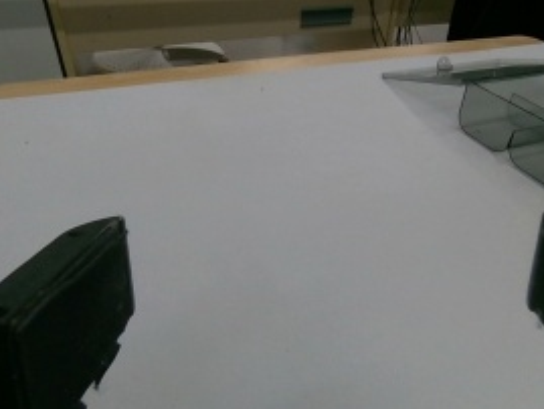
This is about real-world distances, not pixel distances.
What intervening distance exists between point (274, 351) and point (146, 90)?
31.6 cm

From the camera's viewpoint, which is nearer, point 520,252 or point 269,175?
point 520,252

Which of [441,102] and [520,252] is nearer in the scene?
[520,252]

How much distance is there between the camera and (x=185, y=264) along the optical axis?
0.246m

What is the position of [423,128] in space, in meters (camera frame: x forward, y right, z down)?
(0.388, 0.136, -0.068)

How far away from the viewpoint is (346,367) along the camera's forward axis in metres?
0.197

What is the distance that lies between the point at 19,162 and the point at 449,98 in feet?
1.298

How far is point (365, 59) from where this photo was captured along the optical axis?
1.895 ft

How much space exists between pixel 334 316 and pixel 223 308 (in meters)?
0.056

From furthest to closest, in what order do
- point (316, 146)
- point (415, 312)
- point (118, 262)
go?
point (316, 146)
point (415, 312)
point (118, 262)

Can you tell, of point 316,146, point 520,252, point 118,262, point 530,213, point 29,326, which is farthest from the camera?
point 316,146

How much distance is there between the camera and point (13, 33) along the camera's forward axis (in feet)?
4.018

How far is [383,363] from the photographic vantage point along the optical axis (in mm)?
199

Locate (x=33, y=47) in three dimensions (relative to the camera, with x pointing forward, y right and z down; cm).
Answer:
(126.5, -68.4, -45.0)

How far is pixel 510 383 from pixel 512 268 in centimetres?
8.0

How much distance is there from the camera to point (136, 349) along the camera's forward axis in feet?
0.659

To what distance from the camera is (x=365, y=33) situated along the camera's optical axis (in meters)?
1.710

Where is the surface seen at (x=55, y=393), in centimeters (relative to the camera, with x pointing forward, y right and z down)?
(6.6, -3.2, 2.8)

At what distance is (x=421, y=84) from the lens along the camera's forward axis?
47.4cm

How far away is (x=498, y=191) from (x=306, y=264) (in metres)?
0.165

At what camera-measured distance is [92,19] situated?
1.306m

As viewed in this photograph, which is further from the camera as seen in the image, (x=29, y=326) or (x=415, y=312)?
(x=415, y=312)

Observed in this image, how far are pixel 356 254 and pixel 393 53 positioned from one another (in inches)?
17.73
